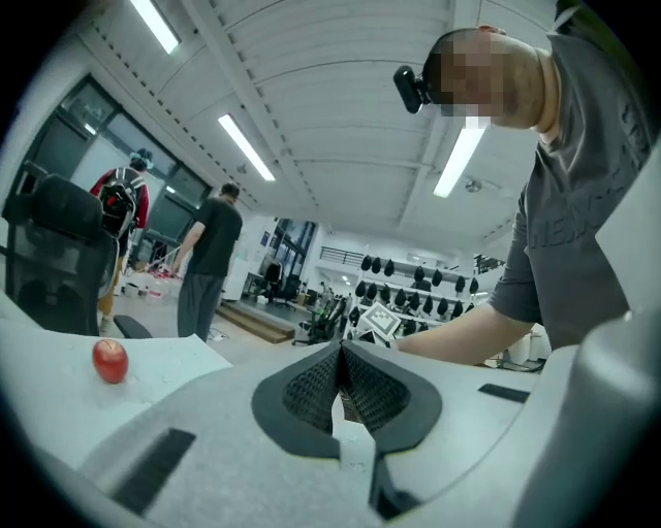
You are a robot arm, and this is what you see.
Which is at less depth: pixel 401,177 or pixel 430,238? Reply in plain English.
pixel 401,177
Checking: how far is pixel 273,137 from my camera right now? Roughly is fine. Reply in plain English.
Close to 171 cm.
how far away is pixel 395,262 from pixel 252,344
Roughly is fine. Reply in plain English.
Best guess: 259 cm.
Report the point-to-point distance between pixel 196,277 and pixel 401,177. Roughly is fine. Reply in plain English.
Around 274 cm, point to point.
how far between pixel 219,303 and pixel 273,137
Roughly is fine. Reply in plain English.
Best guess: 344 cm.
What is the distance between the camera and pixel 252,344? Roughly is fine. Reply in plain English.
Maybe 205 cm.
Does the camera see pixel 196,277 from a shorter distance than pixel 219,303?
yes
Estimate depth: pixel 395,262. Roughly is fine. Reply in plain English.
Roughly 248 cm.
